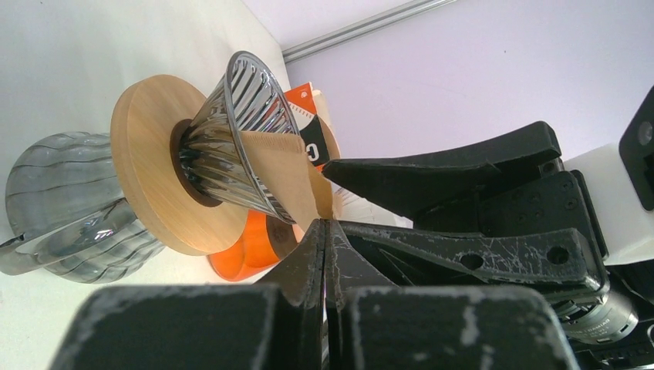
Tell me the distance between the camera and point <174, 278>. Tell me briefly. Somewhere near 313 mm.
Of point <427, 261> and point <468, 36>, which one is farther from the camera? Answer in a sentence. Point <468, 36> is the more distant one.
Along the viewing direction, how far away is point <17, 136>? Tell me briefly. Around 214 mm.
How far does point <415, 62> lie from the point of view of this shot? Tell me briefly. About 892 mm from the camera.
